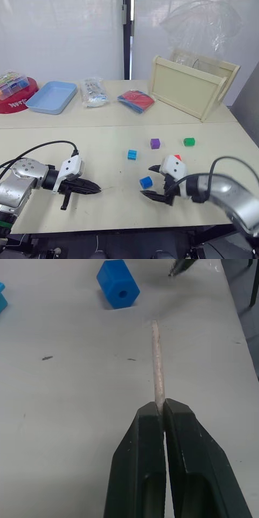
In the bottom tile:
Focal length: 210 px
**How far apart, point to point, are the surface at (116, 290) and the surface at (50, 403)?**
About 0.107 meters, straight-line.

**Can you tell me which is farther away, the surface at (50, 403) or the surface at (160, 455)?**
The surface at (50, 403) sits farther back.

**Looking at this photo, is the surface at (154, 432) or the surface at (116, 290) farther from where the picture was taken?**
My answer is the surface at (116, 290).

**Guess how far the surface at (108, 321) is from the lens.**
I'd say 0.182 meters.

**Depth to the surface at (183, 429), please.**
The camera is 0.071 meters from the surface at (183, 429).

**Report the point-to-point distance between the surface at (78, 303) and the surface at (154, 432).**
~0.161 meters

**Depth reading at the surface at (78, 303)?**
I'd say 0.191 meters.

